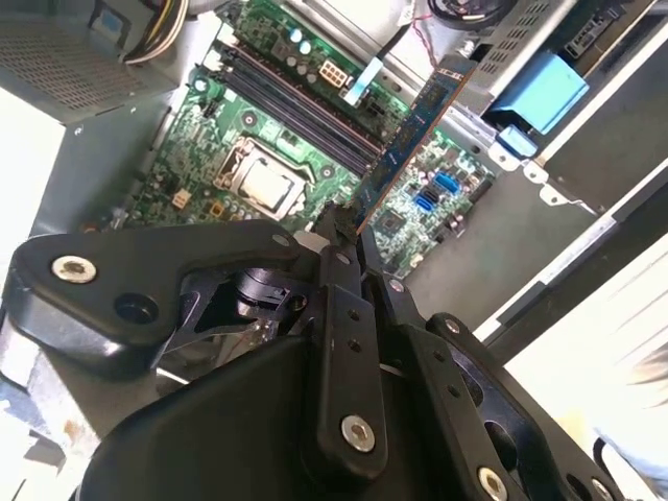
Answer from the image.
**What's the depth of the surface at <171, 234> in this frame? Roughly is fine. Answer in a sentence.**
I'd say 9 cm.

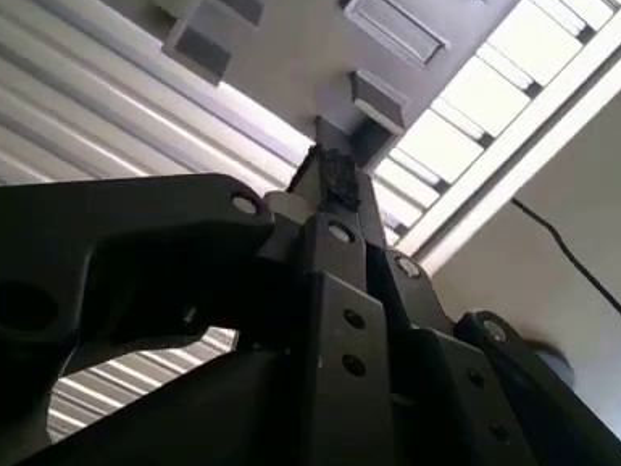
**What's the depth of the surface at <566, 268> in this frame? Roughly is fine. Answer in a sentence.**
I'd say 143 cm.

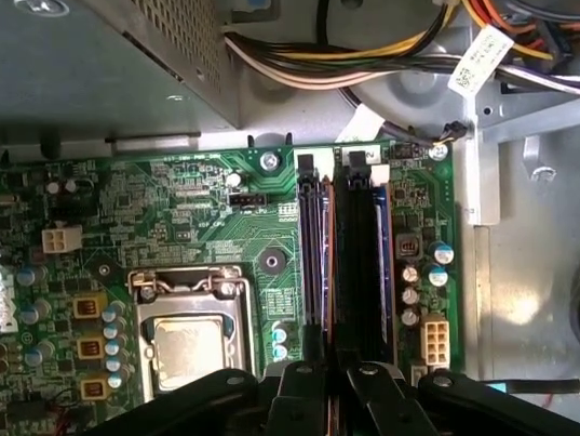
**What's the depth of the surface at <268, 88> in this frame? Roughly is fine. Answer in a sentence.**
I'd say 19 cm.

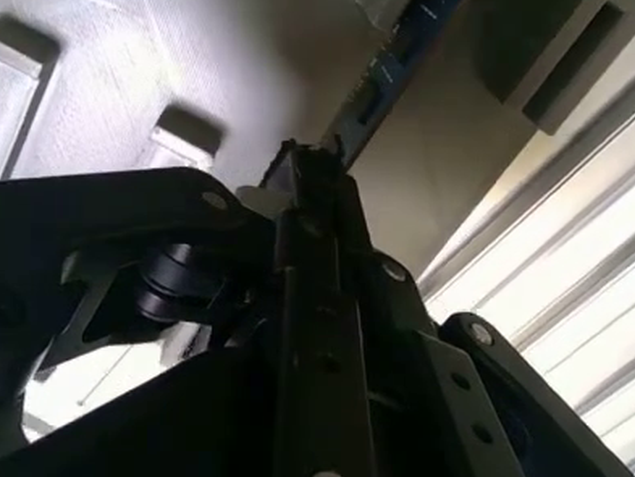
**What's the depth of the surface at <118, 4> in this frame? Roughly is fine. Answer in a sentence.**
I'd say 15 cm.

